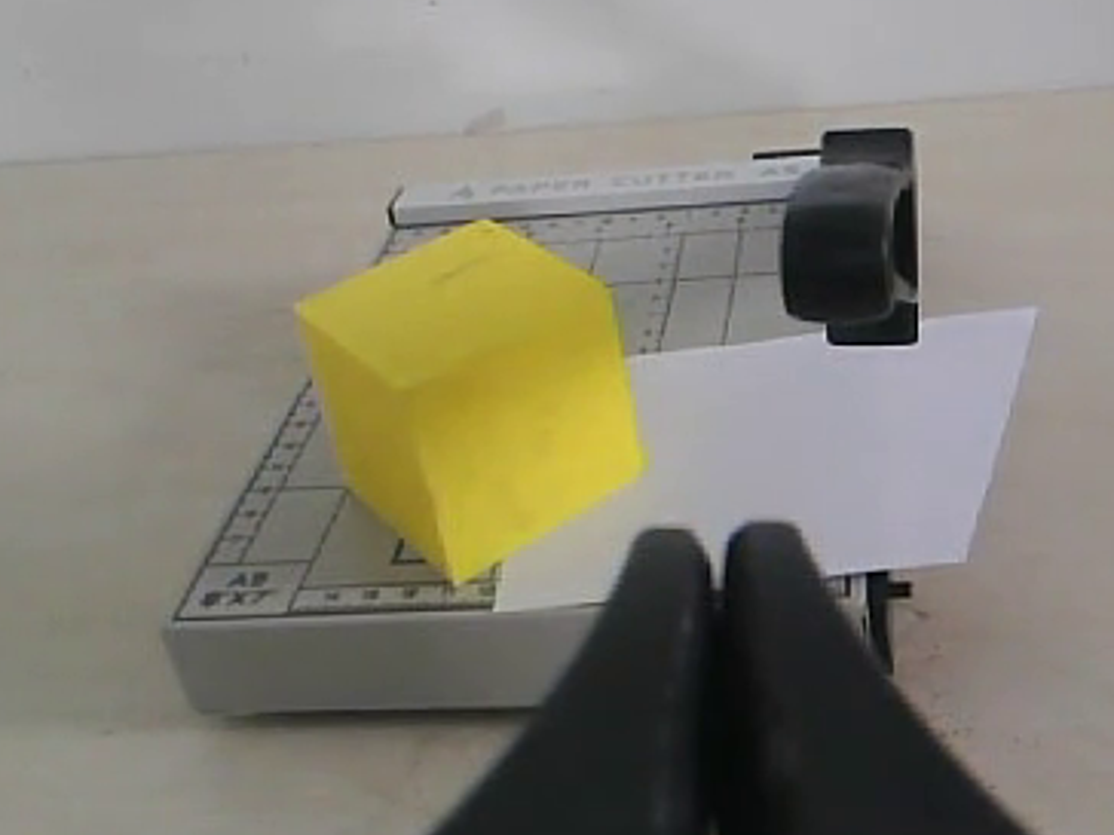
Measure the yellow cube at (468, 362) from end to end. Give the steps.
Real size ≈ 8.3 cm
Opposite edges: (418, 250), (543, 532)
Size in the image = sqrt((543 - 418)^2 + (532 - 250)^2) = 308 px
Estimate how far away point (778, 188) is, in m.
0.541
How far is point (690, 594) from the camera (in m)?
0.103
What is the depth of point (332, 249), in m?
0.641
